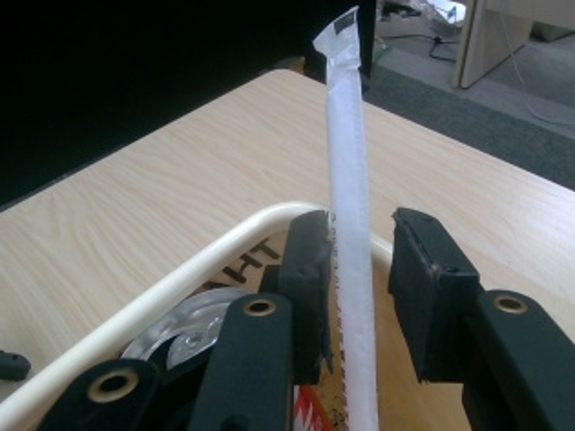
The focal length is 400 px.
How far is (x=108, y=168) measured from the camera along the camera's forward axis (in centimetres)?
45.1

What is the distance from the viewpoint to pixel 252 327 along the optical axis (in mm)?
63

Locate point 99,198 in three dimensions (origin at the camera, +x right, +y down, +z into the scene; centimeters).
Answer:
(-18.9, -1.8, 42.0)

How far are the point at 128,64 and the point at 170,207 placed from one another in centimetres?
53.1

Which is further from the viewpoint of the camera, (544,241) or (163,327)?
(544,241)

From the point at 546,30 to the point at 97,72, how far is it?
192.9 centimetres

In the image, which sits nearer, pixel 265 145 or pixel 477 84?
pixel 265 145

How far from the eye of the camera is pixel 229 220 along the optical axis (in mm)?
376

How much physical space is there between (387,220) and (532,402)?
31.2 centimetres

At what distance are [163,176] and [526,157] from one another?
1267mm

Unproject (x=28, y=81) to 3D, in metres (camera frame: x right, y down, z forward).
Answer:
(-0.436, -0.228, 0.711)

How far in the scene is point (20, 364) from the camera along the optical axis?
0.286m

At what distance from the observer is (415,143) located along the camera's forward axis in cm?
41.9

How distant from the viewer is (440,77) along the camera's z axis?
165.6 centimetres

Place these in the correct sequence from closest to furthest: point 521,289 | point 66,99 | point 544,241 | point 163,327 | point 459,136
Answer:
1. point 163,327
2. point 521,289
3. point 544,241
4. point 66,99
5. point 459,136

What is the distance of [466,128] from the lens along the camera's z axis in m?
1.407

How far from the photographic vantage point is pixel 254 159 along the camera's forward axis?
43.0 centimetres

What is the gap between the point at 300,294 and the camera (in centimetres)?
7.4

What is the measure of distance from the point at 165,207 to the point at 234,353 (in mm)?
358

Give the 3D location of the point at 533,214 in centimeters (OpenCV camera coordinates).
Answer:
(22.0, -0.1, 33.4)

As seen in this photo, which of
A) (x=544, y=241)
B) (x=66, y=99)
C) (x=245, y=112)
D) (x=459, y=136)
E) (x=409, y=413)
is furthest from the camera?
(x=459, y=136)

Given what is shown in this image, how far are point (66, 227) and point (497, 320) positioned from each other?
1.354ft

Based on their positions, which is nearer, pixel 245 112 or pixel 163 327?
pixel 163 327
